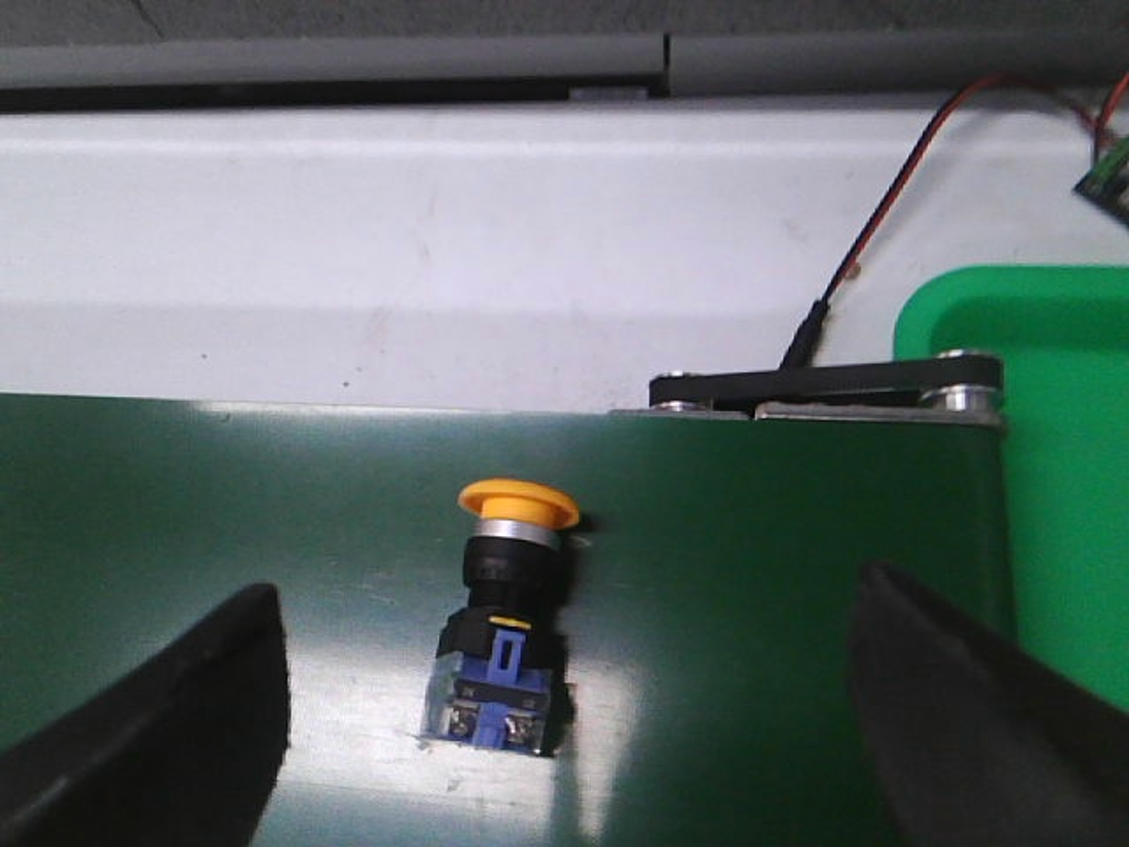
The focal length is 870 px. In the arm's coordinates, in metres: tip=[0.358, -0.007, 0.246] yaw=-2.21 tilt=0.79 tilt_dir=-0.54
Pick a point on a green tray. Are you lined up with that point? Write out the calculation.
Green tray: pixel (1055, 322)
Where the gripper would land if it went straight down: (637, 730)
Gap right in the picture ≈ 0.168 m
Gap up in the picture ≈ 0.148 m
Picture right, in the arm's axes = (cos(yaw), sin(yaw)) = (cos(-2.21), sin(-2.21)) = (-0.597, -0.803)
Picture up, in the arm's axes = (-sin(yaw), cos(yaw)) = (0.803, -0.597)
Move = gap right · picture right + gap up · picture up = 0.168 · (-0.597, -0.803) + 0.148 · (0.803, -0.597) = (0.019, -0.223) m
New position = tip + move = (0.358, -0.007) + (0.019, -0.223) = (0.377, -0.230) m
Length of the move = √(0.019² + (-0.223)²) = 0.224 m
Lined up (within 0.02 m)? 0.224 ≥ 0.02, so no
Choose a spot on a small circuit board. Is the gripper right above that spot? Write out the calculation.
Small circuit board: pixel (1103, 186)
Where the gripper would land if it went straight down: (637, 730)
Gap right in the picture ≈ 0.205 m
Gap up in the picture ≈ 0.214 m
Picture right, in the arm's axes = (cos(yaw), sin(yaw)) = (cos(-2.21), sin(-2.21)) = (-0.597, -0.803)
Picture up, in the arm's axes = (-sin(yaw), cos(yaw)) = (0.803, -0.597)
Move = gap right · picture right + gap up · picture up = 0.205 · (-0.597, -0.803) + 0.214 · (0.803, -0.597) = (0.049, -0.292) m
New position = tip + move = (0.358, -0.007) + (0.049, -0.292) = (0.407, -0.299) m
Length of the move = √(0.049² + (-0.292)²) = 0.296 m
Lined up (within 0.02 m)? 0.296 ≥ 0.02, so no
